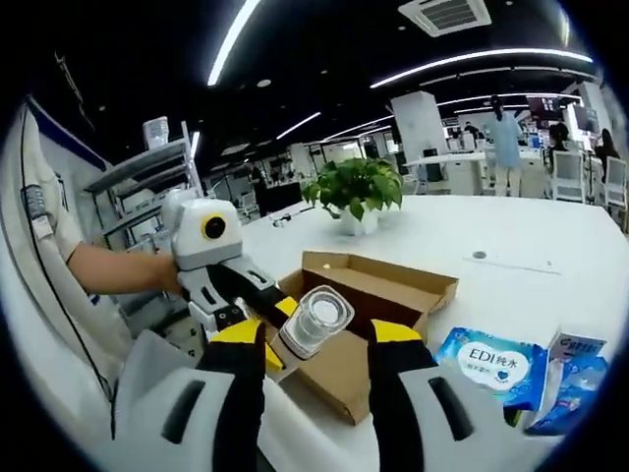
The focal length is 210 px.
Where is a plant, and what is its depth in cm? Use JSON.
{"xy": [350, 182], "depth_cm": 66.5}
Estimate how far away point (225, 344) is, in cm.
7.8
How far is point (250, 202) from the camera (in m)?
5.507
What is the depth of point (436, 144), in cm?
426.8
